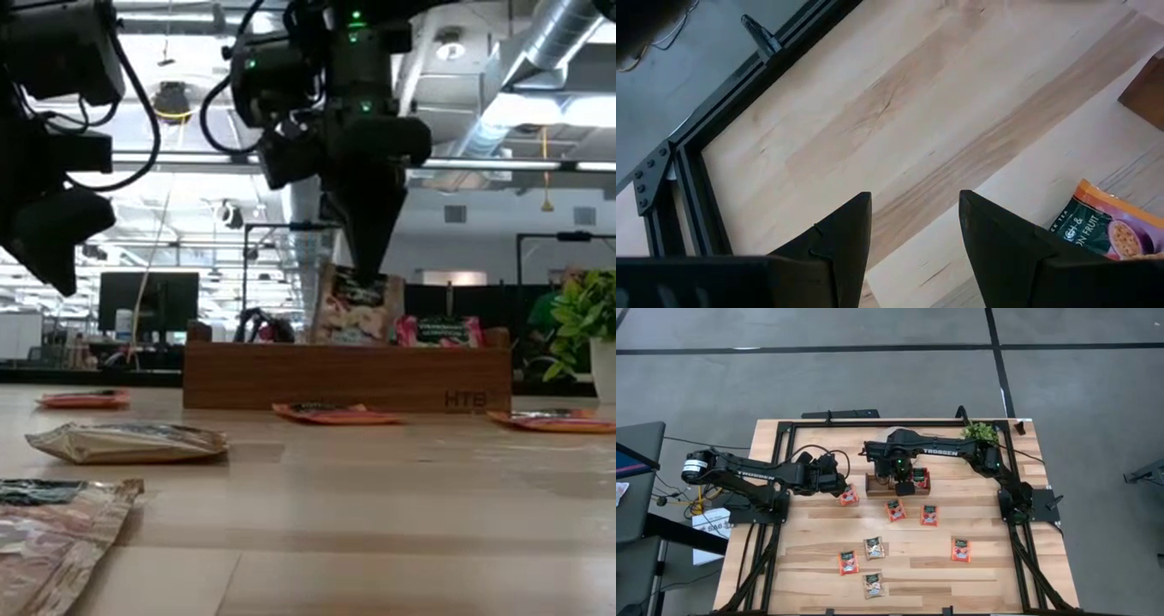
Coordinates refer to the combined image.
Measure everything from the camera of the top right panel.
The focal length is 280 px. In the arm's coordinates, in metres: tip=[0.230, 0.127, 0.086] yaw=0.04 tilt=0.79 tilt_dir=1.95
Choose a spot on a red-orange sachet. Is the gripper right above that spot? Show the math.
Red-orange sachet: at (1108, 231)
Going straight down, the gripper lands at: (950, 231)
Gap right in the picture ≈ 0.090 m
Gap up in the picture ≈ -0.006 m
Picture right, in the arm's axes = (cos(yaw), sin(yaw)) = (cos(0.04), sin(0.04)) = (0.999, 0.040)
Picture up, in the arm's axes = (-sin(yaw), cos(yaw)) = (-0.040, 0.999)
Move = gap right · picture right + gap up · picture up = 0.090 · (0.999, 0.040) + (-0.006) · (-0.040, 0.999) = (0.090, -0.002) m
Target = tip + move = (0.230, 0.127) + (0.090, -0.002) = (0.320, 0.125) m
Distance to move = √(0.090² + (-0.002)²) = 0.090 m
Lined up (within 0.02 m)? 0.090 ≥ 0.02, so no
